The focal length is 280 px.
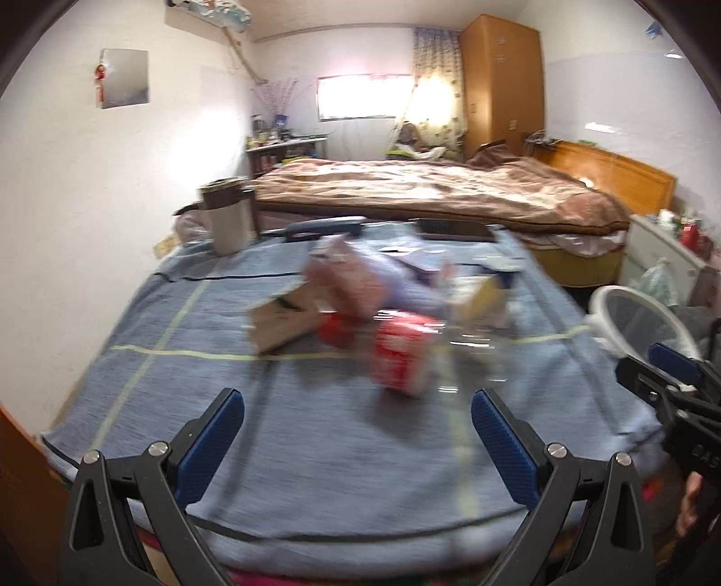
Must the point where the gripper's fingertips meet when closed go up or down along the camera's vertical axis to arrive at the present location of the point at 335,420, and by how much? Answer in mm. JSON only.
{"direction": "down", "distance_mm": 45}

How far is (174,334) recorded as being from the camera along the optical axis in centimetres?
27.8

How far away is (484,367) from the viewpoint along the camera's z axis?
0.224m

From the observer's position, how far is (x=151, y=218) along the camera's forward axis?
116.6 cm

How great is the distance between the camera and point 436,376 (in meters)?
0.222

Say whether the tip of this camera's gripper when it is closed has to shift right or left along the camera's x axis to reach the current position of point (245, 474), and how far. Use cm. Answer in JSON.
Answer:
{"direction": "left", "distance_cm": 7.5}

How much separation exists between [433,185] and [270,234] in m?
0.865

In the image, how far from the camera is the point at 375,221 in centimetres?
77.5

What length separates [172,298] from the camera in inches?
13.27

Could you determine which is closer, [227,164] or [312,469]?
[312,469]

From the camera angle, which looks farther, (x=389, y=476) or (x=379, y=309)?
(x=379, y=309)

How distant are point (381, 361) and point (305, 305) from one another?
10.9 centimetres

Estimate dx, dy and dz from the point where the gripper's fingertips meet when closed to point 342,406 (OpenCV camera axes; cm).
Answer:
(-1.1, 3.8, 7.2)

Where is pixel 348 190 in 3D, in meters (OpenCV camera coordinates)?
(-0.035, -0.479, 1.031)

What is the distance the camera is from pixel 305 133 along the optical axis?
8.047 feet

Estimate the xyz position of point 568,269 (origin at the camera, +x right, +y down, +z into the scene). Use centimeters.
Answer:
(76.8, -15.1, 78.7)

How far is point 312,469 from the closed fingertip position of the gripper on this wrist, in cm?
8.0

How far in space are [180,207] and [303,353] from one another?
1721 mm

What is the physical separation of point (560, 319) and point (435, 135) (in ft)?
9.265

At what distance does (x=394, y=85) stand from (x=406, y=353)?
3.034 meters

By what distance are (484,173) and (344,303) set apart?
182.9 centimetres

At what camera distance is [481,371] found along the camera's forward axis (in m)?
0.220

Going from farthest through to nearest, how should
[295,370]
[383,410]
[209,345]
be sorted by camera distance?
[209,345]
[295,370]
[383,410]

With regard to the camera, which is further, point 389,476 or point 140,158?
point 140,158

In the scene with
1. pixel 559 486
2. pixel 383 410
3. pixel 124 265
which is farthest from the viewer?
pixel 124 265

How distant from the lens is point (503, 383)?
204 millimetres

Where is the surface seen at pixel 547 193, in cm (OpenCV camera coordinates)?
(95.9, -59.4, 106.1)
